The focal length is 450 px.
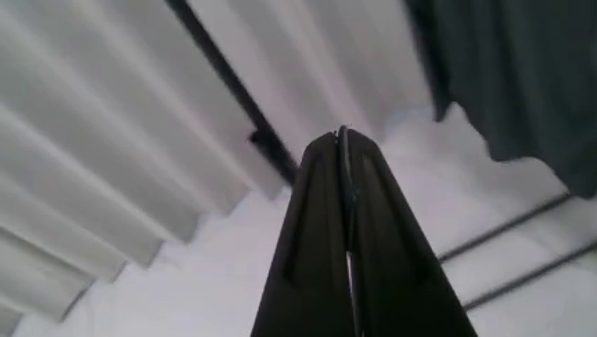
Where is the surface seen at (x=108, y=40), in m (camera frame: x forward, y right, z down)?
(1.143, -0.486, -0.328)

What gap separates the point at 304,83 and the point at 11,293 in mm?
1217

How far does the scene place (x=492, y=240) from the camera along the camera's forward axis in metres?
1.16

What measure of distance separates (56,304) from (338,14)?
4.631ft

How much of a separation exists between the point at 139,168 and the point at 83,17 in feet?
1.67

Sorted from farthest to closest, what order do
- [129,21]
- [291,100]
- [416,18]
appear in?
[291,100] > [129,21] > [416,18]

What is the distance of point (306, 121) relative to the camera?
1467 millimetres

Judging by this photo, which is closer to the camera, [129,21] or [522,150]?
[522,150]

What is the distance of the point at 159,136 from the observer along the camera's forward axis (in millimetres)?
1361

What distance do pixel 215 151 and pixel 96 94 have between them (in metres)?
0.40

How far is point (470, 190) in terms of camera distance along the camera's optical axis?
1.28 meters

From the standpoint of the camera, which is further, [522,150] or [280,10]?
[280,10]

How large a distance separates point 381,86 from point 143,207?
0.88 m

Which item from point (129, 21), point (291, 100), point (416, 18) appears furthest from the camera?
point (291, 100)

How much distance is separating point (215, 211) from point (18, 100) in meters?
0.71

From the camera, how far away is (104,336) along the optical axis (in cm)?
152.8

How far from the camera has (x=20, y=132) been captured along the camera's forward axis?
4.003ft

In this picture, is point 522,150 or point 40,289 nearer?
point 522,150

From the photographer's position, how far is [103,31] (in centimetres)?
112.2

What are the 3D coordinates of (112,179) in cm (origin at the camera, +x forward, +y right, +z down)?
(139.0, -57.3, 3.4)

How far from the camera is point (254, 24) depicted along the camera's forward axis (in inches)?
47.45

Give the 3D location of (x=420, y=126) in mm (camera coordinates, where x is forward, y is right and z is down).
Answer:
(1482, 405, -138)

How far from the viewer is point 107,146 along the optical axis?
1345mm
